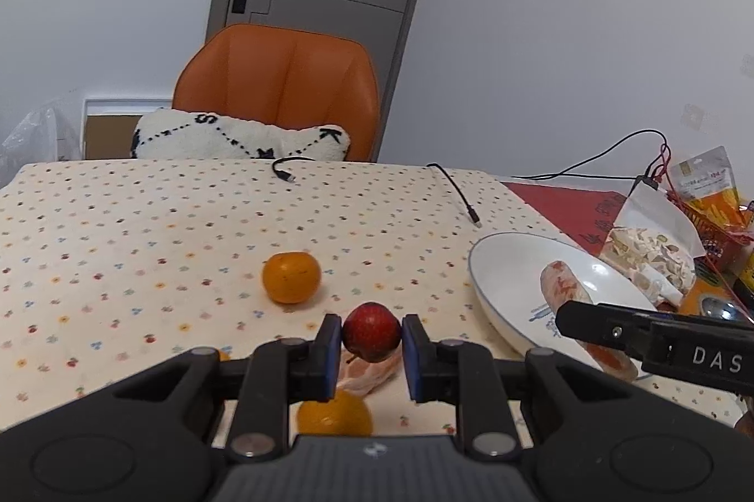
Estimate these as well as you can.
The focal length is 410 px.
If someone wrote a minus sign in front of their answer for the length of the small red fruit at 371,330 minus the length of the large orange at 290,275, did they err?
no
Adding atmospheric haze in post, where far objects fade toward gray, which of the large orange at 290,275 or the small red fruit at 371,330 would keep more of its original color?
the small red fruit
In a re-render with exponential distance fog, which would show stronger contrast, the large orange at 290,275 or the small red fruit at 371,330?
the small red fruit
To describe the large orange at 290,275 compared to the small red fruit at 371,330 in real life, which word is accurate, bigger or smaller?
bigger
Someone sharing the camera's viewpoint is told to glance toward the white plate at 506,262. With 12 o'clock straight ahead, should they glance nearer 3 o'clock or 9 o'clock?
3 o'clock
